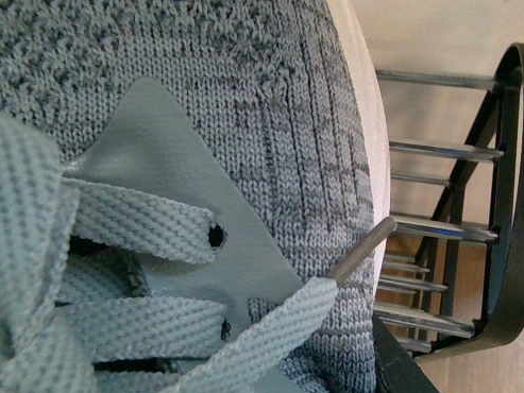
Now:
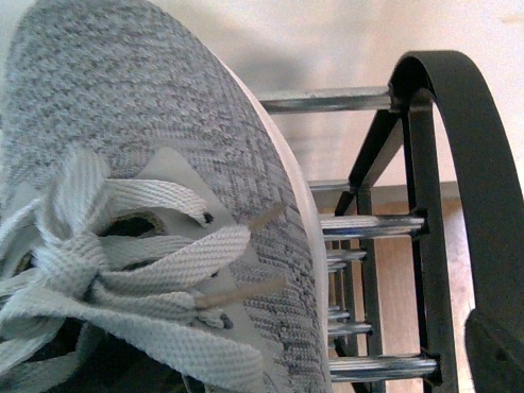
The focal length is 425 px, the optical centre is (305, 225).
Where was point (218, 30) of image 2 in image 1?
[389, 42]
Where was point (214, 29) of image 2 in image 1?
[387, 40]
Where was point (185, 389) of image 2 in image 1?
on the gripper
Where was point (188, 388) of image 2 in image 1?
on the gripper
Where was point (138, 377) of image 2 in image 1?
on the gripper
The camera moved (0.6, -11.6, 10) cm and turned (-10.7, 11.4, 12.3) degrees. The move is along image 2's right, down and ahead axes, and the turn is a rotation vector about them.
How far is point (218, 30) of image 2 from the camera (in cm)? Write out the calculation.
In image 1: (389, 42)
Lens distortion: small
Corrected for the turn = (389, 42) rotated by (10.7, -11.4, -12.3) degrees = (254, -65)
Disparity in y = -65 - 30 = -95 px
Pixels from centre = -65 - 225 = -290 px
Depth = (focal length · move down - pixels from centre · move ahead) / disparity = (425 · (-11.6) - (-290) · 10) / (-95) = (-4930 - (-2900)) / (-95) = -2030 / (-95) = 21.4 cm
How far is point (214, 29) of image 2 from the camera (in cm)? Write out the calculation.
In image 1: (387, 40)
Lens distortion: small
Corrected for the turn = (387, 40) rotated by (10.7, -11.4, -12.3) degrees = (252, -67)
Disparity in y = -67 - 29 = -96 px
Pixels from centre = -67 - 225 = -292 px
Depth = (focal length · move down - pixels from centre · move ahead) / disparity = (425 · (-11.6) - (-292) · 10) / (-96) = (-4930 - (-2920)) / (-96) = -2010 / (-96) = 20.9 cm
